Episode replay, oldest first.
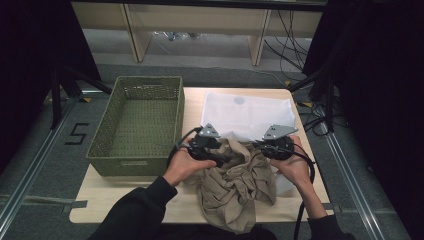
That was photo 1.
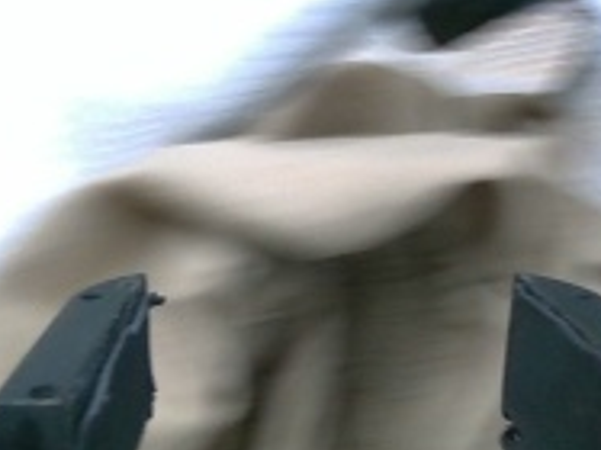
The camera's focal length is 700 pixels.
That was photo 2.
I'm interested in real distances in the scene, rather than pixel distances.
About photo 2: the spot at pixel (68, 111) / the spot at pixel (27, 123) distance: 19 mm
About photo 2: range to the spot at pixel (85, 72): 328 mm
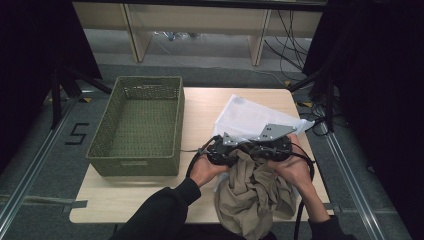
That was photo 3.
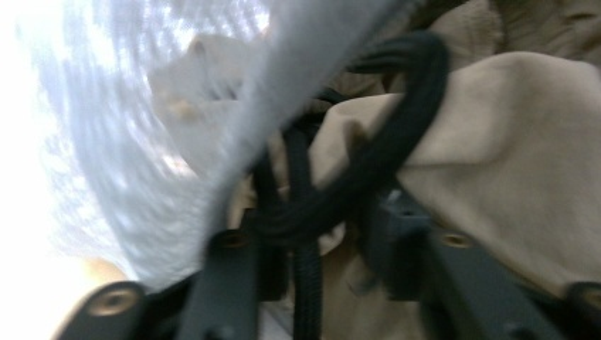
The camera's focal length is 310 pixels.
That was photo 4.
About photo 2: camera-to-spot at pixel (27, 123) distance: 302 mm
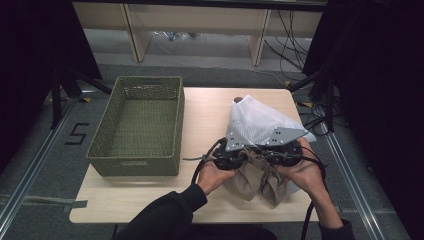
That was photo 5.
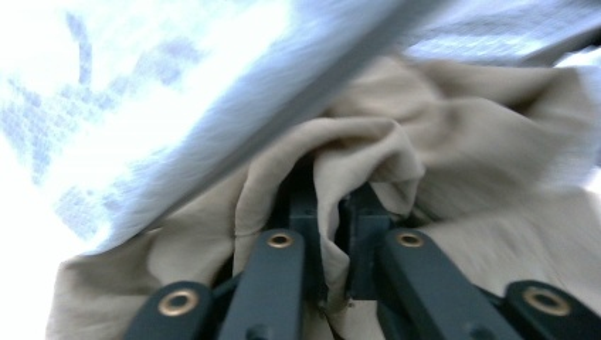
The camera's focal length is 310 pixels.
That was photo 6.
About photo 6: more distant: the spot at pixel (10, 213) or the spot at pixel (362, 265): The spot at pixel (10, 213)
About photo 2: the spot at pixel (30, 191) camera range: 280 mm
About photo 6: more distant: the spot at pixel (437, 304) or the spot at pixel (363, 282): The spot at pixel (363, 282)
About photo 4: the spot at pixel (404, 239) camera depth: 75 mm
